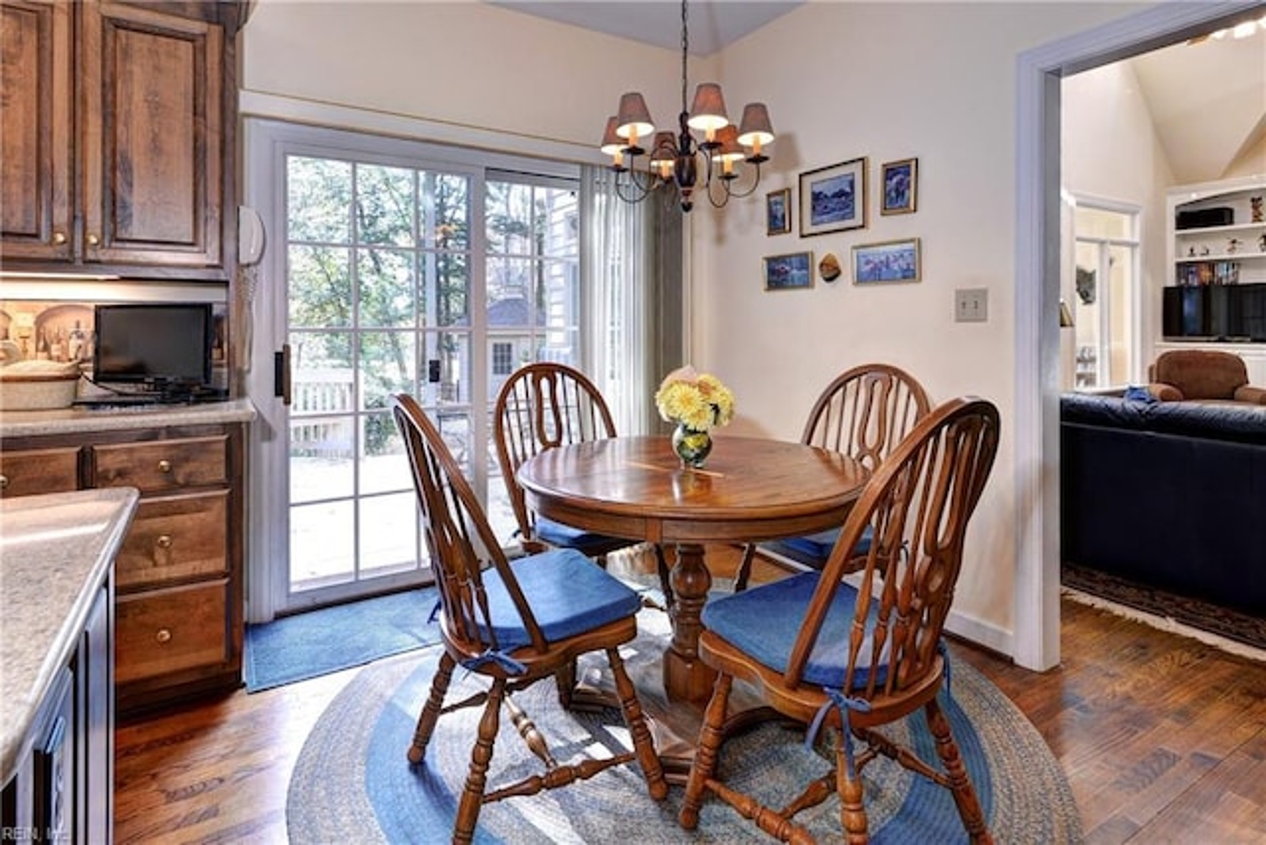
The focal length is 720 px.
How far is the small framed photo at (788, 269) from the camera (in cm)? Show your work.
Endpoints: (763, 270), (812, 270)
Real size ≈ 24.2 cm
Apparent size = 812 - 763 = 49 px
Distance from the camera = focal length * real size / apparent size = 720 * 24.2 / 49 = 355.6 cm
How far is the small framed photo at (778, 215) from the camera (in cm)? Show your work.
Endpoints: (777, 189), (778, 235)
Real size ≈ 23.1 cm
Apparent size = sqrt((778 - 777)^2 + (235 - 189)^2) = 46 px
Distance from the camera = focal length * real size / apparent size = 720 * 23.1 / 46 = 361.6 cm
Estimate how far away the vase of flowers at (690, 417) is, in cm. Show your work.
Endpoints: (690, 366), (690, 468)
Real size ≈ 29.7 cm
Apparent size = 468 - 366 = 102 px
Distance from the camera = focal length * real size / apparent size = 720 * 29.7 / 102 = 209.6 cm
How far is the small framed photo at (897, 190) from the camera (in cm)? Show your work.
Endpoints: (899, 159), (898, 215)
Real size ≈ 22.8 cm
Apparent size = sqrt((899 - 898)^2 + (215 - 159)^2) = 56 px
Distance from the camera = focal length * real size / apparent size = 720 * 22.8 / 56 = 293.1 cm
